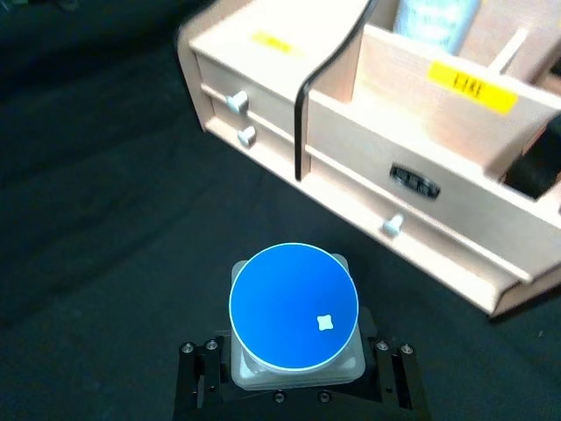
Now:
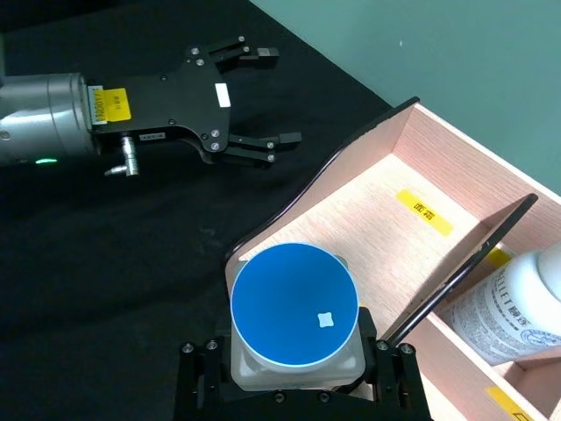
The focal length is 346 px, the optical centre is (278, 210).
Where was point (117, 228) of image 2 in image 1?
[85, 96]
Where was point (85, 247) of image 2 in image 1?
[57, 115]
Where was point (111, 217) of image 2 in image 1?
[78, 90]
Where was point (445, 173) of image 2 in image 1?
out of view
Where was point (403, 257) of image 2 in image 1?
[345, 19]
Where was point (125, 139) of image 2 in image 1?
out of view
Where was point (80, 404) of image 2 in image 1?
[74, 222]
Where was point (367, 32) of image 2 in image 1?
out of view
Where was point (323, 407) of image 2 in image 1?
on the gripper
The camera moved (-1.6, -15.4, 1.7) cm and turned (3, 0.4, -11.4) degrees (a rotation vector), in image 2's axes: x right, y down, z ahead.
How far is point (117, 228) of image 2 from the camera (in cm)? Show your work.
Match in image 1: (85, 96)
Lens distortion: small
Corrected for the turn = (85, 96) rotated by (-3, -0.4, 11.4) degrees = (110, 80)
Disparity in y = 80 - 228 = -148 px
Pixels from centre = 80 - 210 = -130 px
Depth = (focal length * move down - pixels from centre * move ahead) / disparity = (346 * (-15.4) - (-130) * 1.7) / (-148) = (-5328.4 - (-221)) / (-148) = -5107.4 / (-148) = 34.5 cm
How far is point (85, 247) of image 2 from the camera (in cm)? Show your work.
Match in image 1: (57, 115)
Lens distortion: small
Corrected for the turn = (57, 115) rotated by (-3, -0.4, 11.4) degrees = (78, 92)
Disparity in y = 92 - 247 = -155 px
Pixels from centre = 92 - 210 = -118 px
Depth = (focal length * move down - pixels from centre * move ahead) / disparity = (346 * (-15.4) - (-118) * 1.7) / (-155) = (-5328.4 - (-200.6)) / (-155) = -5127.8 / (-155) = 33.1 cm
